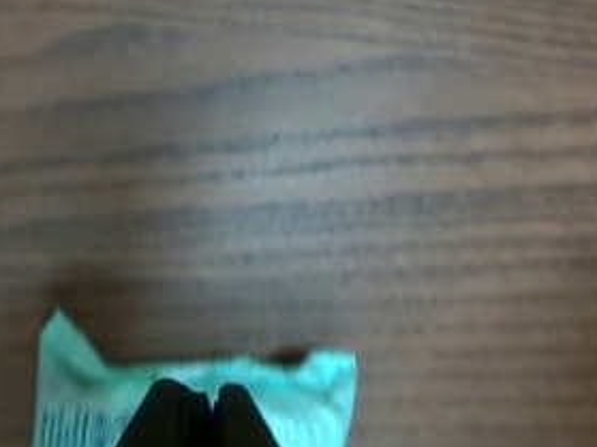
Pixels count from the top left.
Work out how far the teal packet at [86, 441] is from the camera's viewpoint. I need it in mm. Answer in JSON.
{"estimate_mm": 159}

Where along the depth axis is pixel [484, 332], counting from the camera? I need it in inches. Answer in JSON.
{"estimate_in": 8.2}

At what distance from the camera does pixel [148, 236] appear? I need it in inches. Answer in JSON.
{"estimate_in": 7.4}

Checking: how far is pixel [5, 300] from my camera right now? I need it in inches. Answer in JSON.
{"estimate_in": 7.1}

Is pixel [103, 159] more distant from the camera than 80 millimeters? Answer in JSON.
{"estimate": true}

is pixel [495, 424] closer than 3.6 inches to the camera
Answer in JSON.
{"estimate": false}

